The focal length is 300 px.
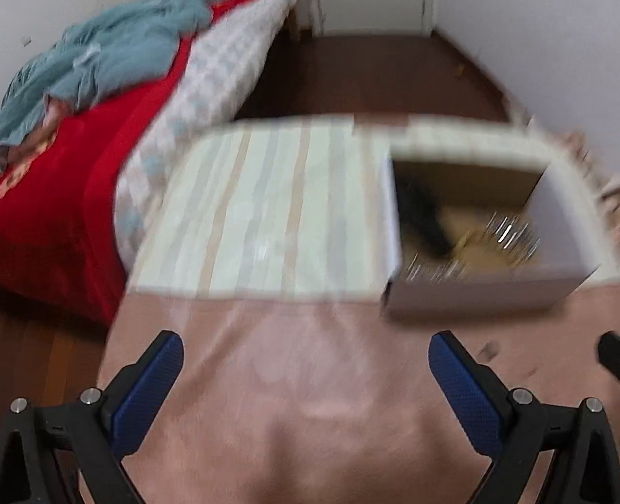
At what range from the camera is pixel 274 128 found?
0.387 metres

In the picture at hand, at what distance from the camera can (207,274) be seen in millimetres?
271

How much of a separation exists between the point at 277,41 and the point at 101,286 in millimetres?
2164

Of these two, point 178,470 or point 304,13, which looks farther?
point 304,13

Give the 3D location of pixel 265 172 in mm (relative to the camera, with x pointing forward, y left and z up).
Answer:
(339, 52, 94)

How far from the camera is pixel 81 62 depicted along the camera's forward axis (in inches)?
18.65

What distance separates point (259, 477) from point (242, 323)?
0.129 metres

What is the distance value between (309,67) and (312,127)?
4.504ft

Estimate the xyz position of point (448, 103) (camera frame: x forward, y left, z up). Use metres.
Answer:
(1.142, -0.640, 0.676)

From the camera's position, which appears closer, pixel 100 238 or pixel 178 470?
pixel 178 470

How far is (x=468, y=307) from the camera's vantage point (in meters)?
0.211

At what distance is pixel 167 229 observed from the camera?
308 mm

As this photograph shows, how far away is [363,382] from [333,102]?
1246mm

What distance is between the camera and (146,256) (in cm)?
29.1

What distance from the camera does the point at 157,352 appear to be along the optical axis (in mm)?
88

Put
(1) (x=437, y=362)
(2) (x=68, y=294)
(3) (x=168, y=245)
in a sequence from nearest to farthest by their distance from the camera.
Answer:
(1) (x=437, y=362) < (3) (x=168, y=245) < (2) (x=68, y=294)

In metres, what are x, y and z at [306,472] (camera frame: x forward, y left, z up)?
(0.173, 0.001, -0.159)

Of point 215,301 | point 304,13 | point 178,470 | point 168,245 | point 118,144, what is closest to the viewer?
point 178,470

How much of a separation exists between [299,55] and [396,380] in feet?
6.272

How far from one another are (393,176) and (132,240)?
1.000 ft

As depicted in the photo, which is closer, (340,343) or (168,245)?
(340,343)

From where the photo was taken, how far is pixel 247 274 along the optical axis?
0.876 feet

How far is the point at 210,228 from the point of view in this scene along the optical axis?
11.86 inches
